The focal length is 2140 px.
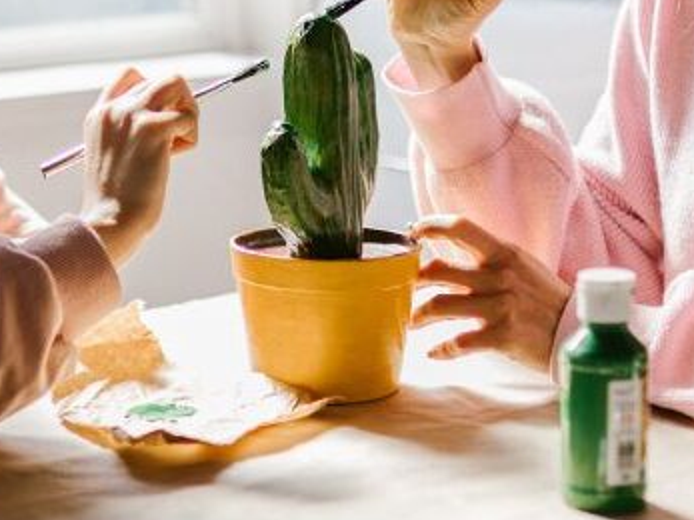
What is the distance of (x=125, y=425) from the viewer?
1.24 meters

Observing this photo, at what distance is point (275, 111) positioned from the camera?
2933 millimetres

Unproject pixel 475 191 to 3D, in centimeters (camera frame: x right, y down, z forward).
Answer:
(9, -5, 151)

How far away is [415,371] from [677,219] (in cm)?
23

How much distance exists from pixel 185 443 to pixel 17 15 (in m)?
1.67

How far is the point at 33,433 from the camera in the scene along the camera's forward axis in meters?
1.27

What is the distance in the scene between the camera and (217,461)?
1215 mm

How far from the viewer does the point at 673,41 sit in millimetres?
1522

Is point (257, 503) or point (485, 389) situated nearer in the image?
point (257, 503)

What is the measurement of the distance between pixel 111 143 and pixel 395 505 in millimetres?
349

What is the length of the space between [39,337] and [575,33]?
57.8 inches

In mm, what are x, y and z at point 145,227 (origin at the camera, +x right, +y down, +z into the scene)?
(-126, -21, 1334)

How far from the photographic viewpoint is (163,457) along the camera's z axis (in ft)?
4.00

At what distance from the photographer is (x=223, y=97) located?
286 centimetres

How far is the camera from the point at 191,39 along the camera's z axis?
3.01 m

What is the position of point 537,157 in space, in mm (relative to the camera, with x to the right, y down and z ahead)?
(134, -73, 1509)

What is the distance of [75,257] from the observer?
125 centimetres

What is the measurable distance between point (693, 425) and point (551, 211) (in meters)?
0.28

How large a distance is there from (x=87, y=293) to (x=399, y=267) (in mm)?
201
